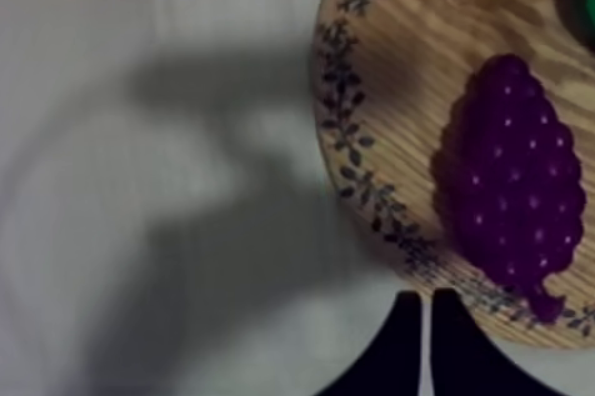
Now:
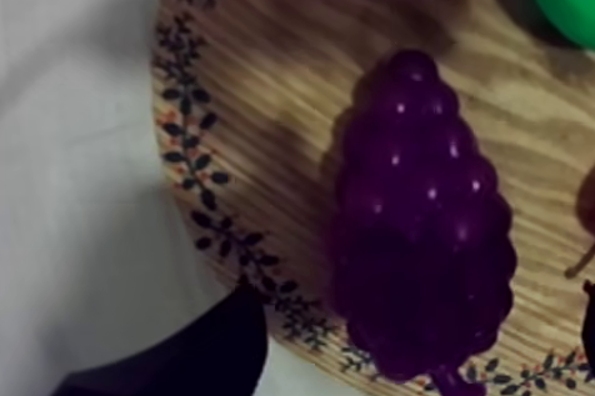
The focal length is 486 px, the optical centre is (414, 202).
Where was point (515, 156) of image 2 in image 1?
[579, 136]
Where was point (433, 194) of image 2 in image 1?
[532, 145]
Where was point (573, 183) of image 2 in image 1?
out of view
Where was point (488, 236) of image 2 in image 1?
[566, 180]
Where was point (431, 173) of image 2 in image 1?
[528, 133]
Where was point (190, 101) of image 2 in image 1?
[345, 83]
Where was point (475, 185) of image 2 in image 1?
[559, 142]
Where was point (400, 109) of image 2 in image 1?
[507, 90]
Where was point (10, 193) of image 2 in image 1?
[158, 154]
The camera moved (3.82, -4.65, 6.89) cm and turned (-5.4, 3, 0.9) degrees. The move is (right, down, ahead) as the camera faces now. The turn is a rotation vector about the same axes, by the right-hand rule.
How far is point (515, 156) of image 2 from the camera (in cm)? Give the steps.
Match in image 1: (579, 136)
Lens distortion: too large to triangulate
Depth ≈ 20.3 cm
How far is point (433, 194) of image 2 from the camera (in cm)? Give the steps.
Match in image 1: (532, 145)
Lens distortion: small
Without the rotation = (532, 145) rotated by (5.4, -3, -0.9) degrees = (506, 97)
Shift in y = 97 − 194 = -97 px
Pixels from centre = 97 − 202 = -105 px
Depth = (focal length × move down − pixels from centre × move ahead) ÷ shift = (486 × (-4.65) − (-105) × 6.89) ÷ (-97) = (-2259.9 − (-723.45)) ÷ (-97) = -1536.45 ÷ (-97) = 15.8 cm
